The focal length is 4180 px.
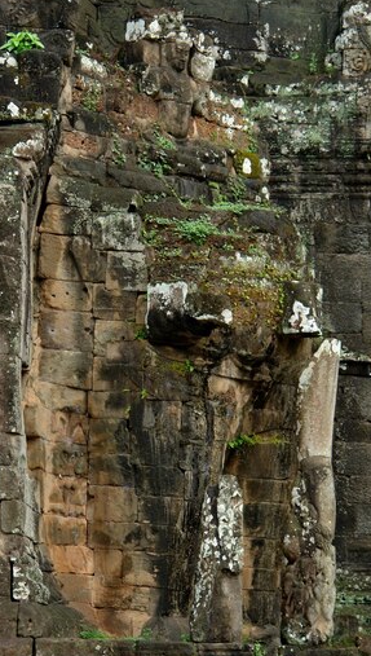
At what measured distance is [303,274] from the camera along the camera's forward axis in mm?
41438

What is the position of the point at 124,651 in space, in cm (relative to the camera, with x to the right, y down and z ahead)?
(-57, 303, 3926)

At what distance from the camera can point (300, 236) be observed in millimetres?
42436

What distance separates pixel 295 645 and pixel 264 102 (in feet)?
19.9

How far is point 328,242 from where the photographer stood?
4369 cm

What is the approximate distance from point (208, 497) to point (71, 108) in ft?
13.2

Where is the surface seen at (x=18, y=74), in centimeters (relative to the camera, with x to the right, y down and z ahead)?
(-159, -242, 3999)

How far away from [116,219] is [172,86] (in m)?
1.88

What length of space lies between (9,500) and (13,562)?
58 cm

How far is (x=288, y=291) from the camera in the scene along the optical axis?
40.8 meters

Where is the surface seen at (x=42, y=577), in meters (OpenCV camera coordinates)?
(-1.32, 2.30, 38.60)

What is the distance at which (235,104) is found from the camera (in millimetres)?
42523

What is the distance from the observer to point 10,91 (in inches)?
1569

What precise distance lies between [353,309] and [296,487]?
8.92ft

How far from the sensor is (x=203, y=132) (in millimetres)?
41992

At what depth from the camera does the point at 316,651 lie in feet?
136

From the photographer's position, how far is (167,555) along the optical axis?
39916mm

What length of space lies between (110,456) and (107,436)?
0.62 feet
